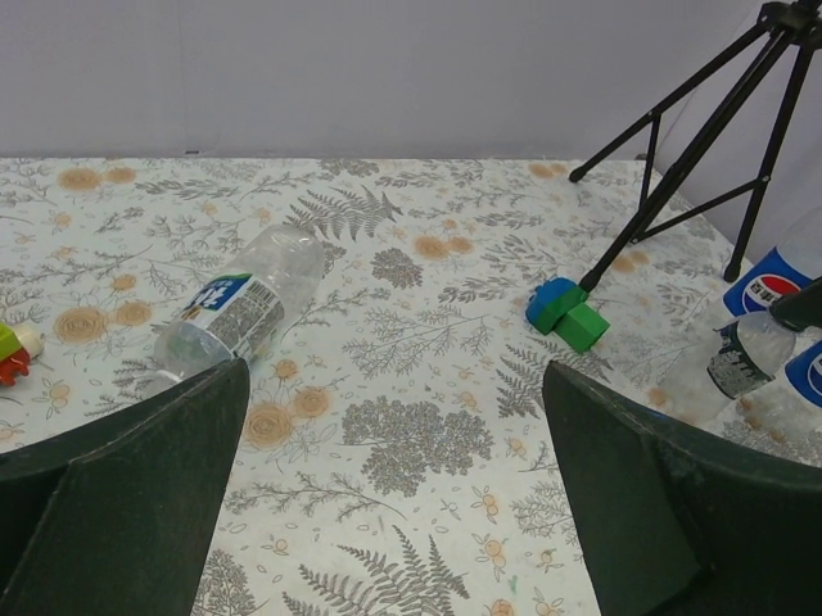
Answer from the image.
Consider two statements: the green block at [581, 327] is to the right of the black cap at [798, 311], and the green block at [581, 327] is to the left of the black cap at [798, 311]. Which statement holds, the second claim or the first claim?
the second claim

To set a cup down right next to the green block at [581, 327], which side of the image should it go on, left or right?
right

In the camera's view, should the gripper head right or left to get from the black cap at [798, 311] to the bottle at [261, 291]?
left

